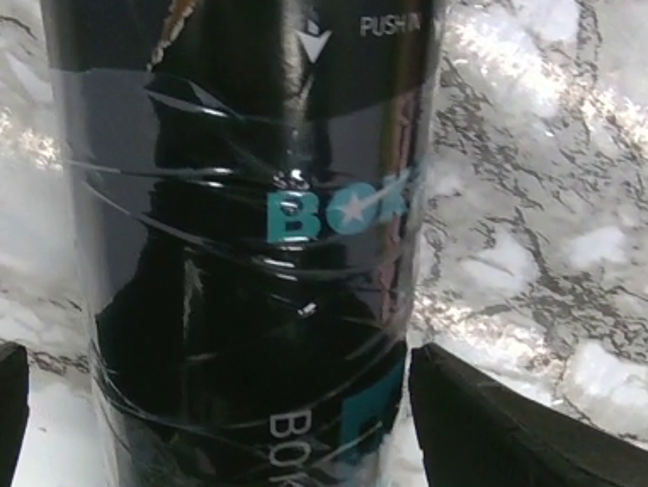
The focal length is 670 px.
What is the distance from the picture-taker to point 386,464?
13.7 centimetres

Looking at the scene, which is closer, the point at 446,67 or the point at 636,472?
the point at 636,472

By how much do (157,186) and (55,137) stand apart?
0.241 ft

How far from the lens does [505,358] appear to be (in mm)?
191

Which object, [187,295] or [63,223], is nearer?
[187,295]

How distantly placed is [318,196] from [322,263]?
0.42 inches

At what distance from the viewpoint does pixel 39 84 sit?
0.147 metres

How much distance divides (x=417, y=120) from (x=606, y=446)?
2.09 inches

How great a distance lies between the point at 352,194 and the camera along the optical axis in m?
0.099

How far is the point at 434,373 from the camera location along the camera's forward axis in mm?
133

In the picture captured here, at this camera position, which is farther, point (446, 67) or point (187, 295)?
point (446, 67)

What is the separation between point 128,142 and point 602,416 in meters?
0.169

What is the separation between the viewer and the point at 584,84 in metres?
0.160

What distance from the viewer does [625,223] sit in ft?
0.578

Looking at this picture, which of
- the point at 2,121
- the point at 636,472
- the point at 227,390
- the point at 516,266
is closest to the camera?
the point at 636,472

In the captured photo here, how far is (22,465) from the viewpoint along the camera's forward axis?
193mm

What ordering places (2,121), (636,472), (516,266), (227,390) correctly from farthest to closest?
(516,266) → (2,121) → (227,390) → (636,472)

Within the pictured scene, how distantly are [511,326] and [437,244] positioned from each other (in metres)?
0.034

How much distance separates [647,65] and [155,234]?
0.401 feet

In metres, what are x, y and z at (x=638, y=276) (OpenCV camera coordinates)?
(0.082, 0.009, 0.183)

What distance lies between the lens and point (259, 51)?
0.084m

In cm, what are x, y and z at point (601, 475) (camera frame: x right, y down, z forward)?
(3.2, 2.7, 7.9)

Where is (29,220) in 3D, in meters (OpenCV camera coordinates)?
(-0.074, -0.006, 0.160)
